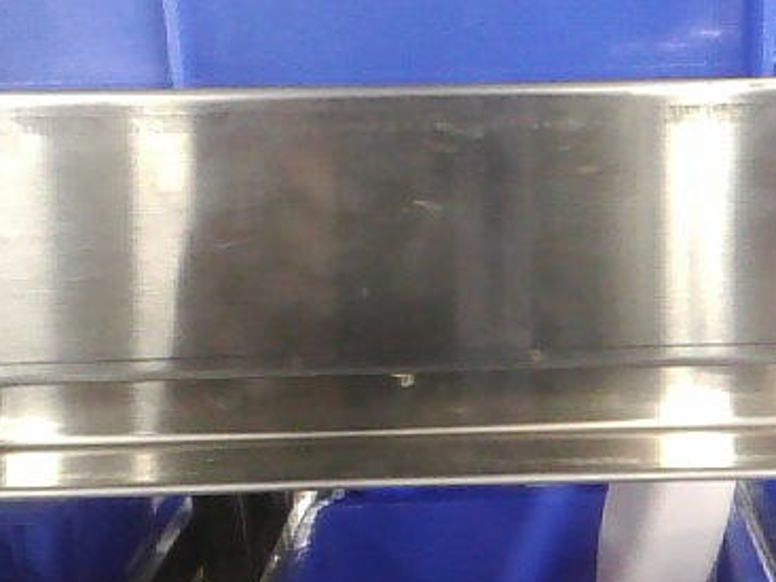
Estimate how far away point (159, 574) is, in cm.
107.2
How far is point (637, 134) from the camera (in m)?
0.240
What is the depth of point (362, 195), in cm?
24.2
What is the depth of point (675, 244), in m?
0.247
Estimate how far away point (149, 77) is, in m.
0.249
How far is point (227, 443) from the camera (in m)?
0.287
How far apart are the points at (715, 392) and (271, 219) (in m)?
0.128
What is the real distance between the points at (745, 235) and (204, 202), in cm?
12.7
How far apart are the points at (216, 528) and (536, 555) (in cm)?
51.8
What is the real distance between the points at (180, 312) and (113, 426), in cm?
6.1
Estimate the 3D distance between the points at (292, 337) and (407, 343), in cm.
2.7
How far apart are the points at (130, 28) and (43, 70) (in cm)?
2.4
